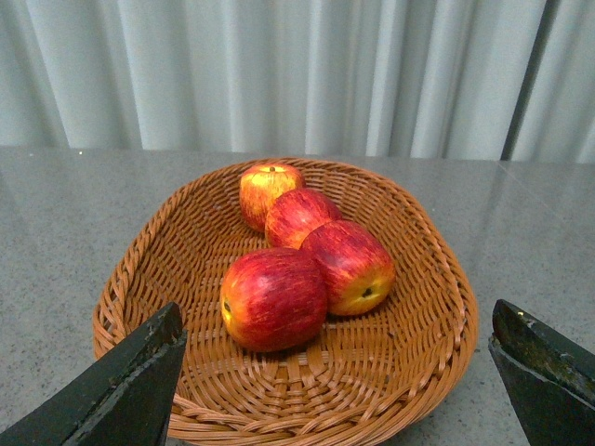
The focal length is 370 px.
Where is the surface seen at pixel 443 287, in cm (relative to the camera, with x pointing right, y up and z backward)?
(9.7, -3.9, -24.4)

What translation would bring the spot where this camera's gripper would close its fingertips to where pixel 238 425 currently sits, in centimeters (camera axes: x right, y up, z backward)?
(-3.3, -6.0, -5.1)

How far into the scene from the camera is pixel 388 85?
595mm

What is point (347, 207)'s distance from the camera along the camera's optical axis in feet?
1.343

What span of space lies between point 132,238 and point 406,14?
0.501m

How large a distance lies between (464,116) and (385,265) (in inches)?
19.18

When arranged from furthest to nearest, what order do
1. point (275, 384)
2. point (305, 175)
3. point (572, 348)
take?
1. point (305, 175)
2. point (275, 384)
3. point (572, 348)

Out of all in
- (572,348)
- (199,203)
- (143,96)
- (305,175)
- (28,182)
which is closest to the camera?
(572,348)

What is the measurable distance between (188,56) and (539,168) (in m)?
0.614

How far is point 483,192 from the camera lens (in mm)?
524

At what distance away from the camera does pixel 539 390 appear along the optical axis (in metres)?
0.082

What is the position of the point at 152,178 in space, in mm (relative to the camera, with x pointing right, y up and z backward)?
(-215, 74, -550)

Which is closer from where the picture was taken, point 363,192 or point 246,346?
point 246,346

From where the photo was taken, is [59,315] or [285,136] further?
[285,136]

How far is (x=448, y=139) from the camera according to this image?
0.661m

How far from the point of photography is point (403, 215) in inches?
13.33

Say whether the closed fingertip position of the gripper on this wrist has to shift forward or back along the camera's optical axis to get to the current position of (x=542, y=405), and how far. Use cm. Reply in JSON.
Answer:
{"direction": "back", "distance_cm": 2.1}

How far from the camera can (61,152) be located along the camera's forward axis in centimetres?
65.3

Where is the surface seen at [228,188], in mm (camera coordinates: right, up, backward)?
(-75, 44, -404)

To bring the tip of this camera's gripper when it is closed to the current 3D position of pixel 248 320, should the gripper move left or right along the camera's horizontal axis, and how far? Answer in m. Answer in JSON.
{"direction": "left", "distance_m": 0.039}

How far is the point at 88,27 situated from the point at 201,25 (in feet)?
0.598

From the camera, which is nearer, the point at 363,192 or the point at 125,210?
the point at 363,192

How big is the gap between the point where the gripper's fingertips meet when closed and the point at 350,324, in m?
0.188

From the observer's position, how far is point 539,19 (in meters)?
0.539

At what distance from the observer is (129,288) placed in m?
0.238

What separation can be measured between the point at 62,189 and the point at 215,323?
1.256ft

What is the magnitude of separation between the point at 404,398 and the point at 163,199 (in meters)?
0.411
